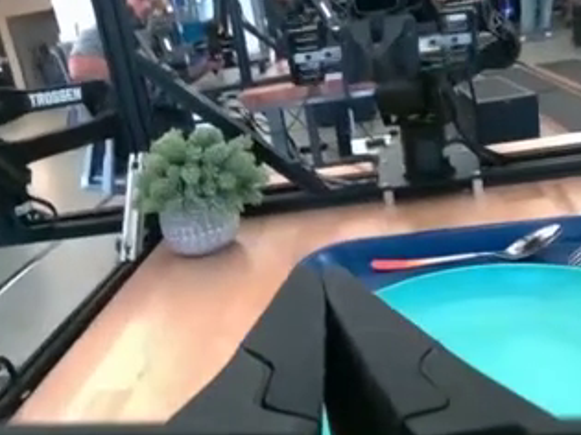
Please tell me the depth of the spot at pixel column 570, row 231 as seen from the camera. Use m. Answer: 0.569 metres.
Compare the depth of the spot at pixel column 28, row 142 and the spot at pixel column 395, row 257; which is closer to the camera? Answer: The spot at pixel column 395, row 257.
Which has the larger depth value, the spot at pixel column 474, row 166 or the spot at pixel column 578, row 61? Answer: The spot at pixel column 578, row 61.
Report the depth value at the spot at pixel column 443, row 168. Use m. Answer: 0.774 metres.
